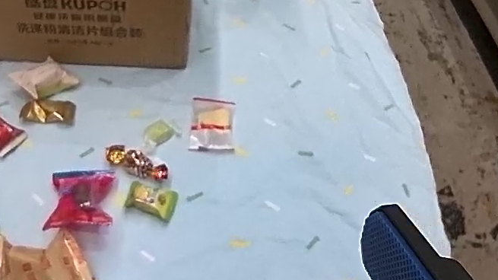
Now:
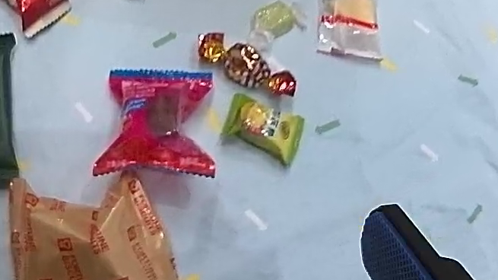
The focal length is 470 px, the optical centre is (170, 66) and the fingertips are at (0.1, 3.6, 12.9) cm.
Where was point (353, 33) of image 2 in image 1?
[213, 135]
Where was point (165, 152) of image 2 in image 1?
[84, 216]
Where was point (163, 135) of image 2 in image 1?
[83, 207]
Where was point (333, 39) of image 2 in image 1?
[199, 140]
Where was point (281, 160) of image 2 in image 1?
[162, 219]
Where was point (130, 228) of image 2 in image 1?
[65, 257]
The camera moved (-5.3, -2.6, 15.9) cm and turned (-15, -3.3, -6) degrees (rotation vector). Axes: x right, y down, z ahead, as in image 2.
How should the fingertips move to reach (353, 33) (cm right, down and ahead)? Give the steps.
In image 1: (213, 135)
Lens distortion: too large to triangulate
Depth by eye ≈ 28.6 cm
Right of the camera ≈ 11.8 cm
Down from the camera ≈ -2.1 cm
Offset = (right, down, depth) - fingertips = (11.8, -2.1, 28.6) - (0.1, 3.6, 12.9) = (11.7, -5.7, 15.7) cm
Between the fingers? no
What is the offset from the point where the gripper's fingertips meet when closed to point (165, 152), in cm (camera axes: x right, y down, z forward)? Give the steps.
In image 1: (84, 216)
Lens distortion: too large to triangulate
Depth by eye ≈ 21.6 cm
Right of the camera = (x - centre x) × depth / focal length = (165 - 170) × 21.6 / 470 = -0.2 cm
Down from the camera = (y - centre y) × depth / focal length = (152 - 66) × 21.6 / 470 = 4.0 cm
Offset = (right, down, depth) - fingertips = (-0.2, 4.0, 21.6) - (0.1, 3.6, 12.9) = (-0.3, 0.4, 8.7) cm
Between the fingers? no
